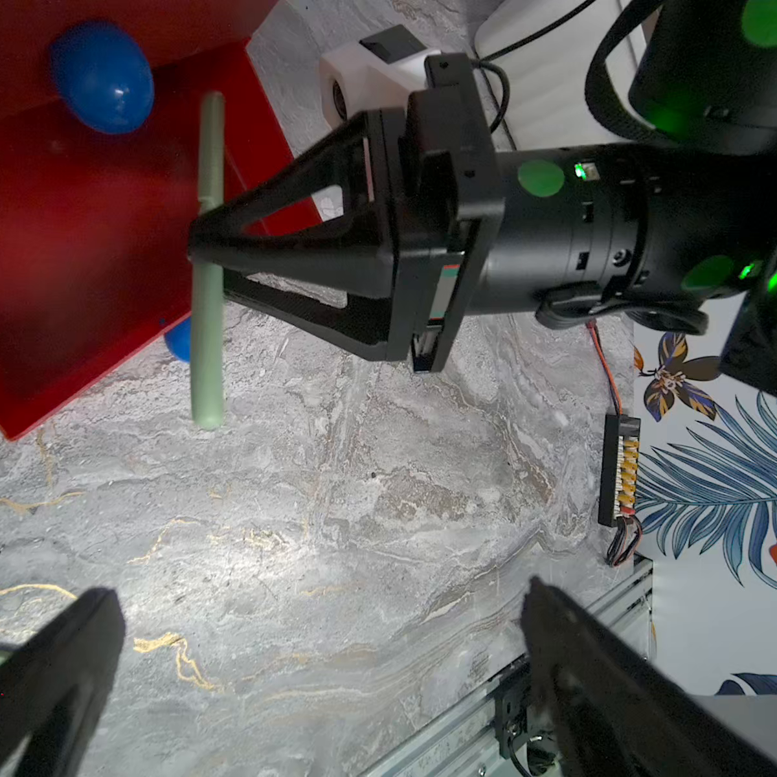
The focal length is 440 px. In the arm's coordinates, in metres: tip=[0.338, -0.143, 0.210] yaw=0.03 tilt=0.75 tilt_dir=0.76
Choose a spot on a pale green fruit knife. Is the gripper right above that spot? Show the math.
Pale green fruit knife: at (208, 336)
Going straight down, the gripper lands at: (135, 459)
Gap right in the picture ≈ 0.009 m
Gap up in the picture ≈ 0.063 m
Picture right, in the arm's axes = (cos(yaw), sin(yaw)) = (cos(0.03), sin(0.03)) = (1.000, 0.030)
Picture up, in the arm's axes = (-sin(yaw), cos(yaw)) = (-0.030, 1.000)
Move = gap right * picture right + gap up * picture up = 0.009 * (1.000, 0.030) + 0.063 * (-0.030, 1.000) = (0.007, 0.063) m
Goal = tip + move = (0.338, -0.143) + (0.007, 0.063) = (0.345, -0.080) m
Length of the move = sqrt(0.007^2 + 0.063^2) = 0.063 m
Lined up (within 0.02 m)? 0.063 >= 0.02, so no
